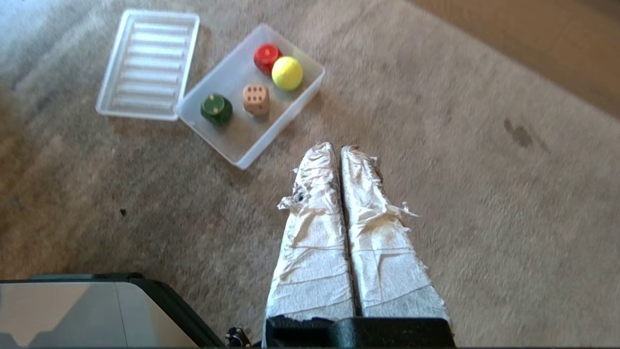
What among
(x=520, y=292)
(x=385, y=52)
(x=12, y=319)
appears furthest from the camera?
(x=385, y=52)

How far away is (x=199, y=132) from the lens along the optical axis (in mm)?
742

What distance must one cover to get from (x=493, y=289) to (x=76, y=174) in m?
0.891

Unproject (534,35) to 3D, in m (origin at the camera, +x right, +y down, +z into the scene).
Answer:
(0.541, -0.335, 0.821)

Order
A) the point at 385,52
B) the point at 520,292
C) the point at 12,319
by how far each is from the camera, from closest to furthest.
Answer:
1. the point at 12,319
2. the point at 520,292
3. the point at 385,52

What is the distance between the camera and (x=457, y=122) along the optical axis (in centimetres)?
75.2

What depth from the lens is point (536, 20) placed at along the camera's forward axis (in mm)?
833

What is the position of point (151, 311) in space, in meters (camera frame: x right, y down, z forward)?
(-0.195, 0.167, 0.411)

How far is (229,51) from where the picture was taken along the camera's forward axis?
80.0 centimetres

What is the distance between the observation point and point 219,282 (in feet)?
2.181

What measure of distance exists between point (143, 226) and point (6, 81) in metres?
0.495

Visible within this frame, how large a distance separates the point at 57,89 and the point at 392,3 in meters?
0.820

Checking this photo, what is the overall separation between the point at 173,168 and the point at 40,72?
41.4cm

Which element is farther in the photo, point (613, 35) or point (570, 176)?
point (613, 35)

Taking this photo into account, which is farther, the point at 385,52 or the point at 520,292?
the point at 385,52

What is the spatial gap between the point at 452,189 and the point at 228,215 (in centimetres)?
46.9

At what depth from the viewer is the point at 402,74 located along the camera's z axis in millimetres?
783

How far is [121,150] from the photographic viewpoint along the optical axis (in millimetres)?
733

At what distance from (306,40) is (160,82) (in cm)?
35.0

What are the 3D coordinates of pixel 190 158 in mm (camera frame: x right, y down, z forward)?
(-259, -35, 729)

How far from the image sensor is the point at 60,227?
693 mm

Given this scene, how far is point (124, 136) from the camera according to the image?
741 millimetres
